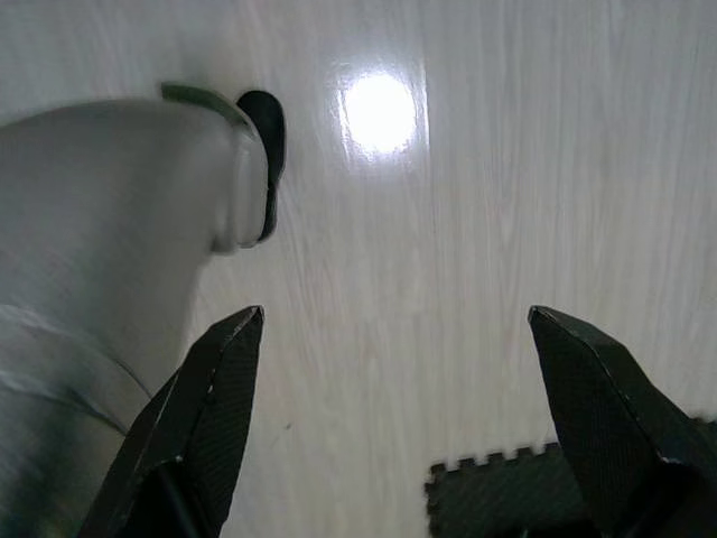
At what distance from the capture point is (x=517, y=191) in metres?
0.610

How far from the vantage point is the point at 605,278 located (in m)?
0.661

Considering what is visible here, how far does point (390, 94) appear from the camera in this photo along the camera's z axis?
559 mm

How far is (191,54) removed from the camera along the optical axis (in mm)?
539

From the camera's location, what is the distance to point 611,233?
0.638 metres

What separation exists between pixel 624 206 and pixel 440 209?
0.254m

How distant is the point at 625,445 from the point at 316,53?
554 mm

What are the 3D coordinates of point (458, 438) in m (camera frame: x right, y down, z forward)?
(0.159, 0.279, 0.730)

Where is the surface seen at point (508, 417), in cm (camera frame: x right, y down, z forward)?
(23.7, 24.5, 72.9)

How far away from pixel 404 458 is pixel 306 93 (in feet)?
1.878

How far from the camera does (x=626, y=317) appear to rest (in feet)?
2.228

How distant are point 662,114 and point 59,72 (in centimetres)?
74.4

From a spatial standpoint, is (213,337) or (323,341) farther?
(323,341)

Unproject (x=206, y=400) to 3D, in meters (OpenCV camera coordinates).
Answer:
(-0.025, 0.022, 0.074)

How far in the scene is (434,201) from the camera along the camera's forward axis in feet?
2.003

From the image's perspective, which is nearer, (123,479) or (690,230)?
(123,479)

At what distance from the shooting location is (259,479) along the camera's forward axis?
0.765m

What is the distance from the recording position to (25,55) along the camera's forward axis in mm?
529

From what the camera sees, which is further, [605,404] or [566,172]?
[566,172]

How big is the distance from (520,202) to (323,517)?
0.612m

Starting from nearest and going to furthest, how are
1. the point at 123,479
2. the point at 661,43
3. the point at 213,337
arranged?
the point at 123,479
the point at 213,337
the point at 661,43

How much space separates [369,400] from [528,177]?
39.9 cm

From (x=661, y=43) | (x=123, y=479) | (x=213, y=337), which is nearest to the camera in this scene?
(x=123, y=479)
